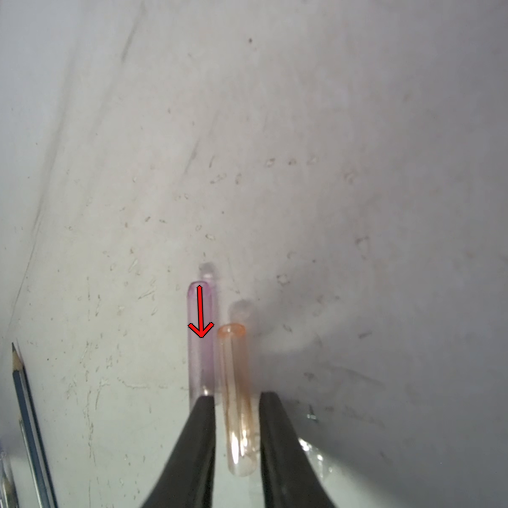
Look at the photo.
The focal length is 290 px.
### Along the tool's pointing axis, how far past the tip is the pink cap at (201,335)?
0.019 m

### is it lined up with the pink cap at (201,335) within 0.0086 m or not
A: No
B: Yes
A

